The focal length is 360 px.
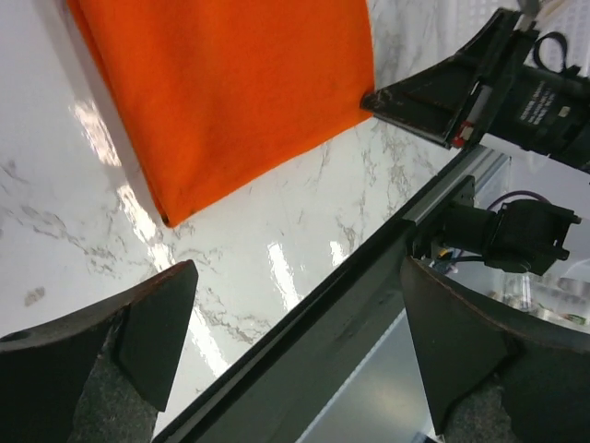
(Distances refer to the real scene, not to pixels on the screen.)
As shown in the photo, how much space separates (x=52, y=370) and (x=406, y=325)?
50.6 cm

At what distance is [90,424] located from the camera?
0.250ft

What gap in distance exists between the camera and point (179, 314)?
0.419ft

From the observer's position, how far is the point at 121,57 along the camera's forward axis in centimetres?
16.8

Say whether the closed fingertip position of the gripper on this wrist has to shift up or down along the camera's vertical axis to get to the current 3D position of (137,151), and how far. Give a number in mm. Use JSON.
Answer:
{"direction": "up", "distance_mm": 55}

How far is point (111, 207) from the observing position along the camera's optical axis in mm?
197

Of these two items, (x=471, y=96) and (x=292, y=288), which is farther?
(x=292, y=288)

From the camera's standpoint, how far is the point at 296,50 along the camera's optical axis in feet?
0.807

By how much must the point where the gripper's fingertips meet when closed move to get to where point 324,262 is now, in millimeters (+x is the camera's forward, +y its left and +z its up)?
(199, -25, -19)

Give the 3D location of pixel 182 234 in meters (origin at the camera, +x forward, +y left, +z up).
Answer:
(0.232, 0.076, -0.007)

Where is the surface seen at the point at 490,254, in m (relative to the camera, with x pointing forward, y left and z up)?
(0.454, -0.241, -0.039)

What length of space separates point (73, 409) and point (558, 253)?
46.5 cm

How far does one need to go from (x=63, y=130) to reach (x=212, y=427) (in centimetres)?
24.4

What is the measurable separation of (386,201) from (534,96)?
178mm

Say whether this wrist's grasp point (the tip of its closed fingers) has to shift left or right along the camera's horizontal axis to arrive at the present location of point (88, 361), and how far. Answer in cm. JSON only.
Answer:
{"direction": "left", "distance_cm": 4.2}

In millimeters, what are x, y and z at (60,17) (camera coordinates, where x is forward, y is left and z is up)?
(162, 109, 93)

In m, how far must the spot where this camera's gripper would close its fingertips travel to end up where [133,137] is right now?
0.108

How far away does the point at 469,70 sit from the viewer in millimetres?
276

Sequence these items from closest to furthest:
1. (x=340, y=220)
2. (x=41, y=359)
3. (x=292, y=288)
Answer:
(x=41, y=359) → (x=292, y=288) → (x=340, y=220)

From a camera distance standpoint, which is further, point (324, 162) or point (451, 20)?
point (451, 20)

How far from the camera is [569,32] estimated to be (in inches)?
20.46

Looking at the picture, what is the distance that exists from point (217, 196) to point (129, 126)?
0.064m

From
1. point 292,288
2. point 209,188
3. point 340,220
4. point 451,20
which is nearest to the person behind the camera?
point 209,188

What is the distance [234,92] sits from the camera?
219mm

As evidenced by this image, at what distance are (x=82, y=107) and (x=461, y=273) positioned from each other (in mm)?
640

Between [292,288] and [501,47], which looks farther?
[292,288]

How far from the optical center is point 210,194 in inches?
8.62
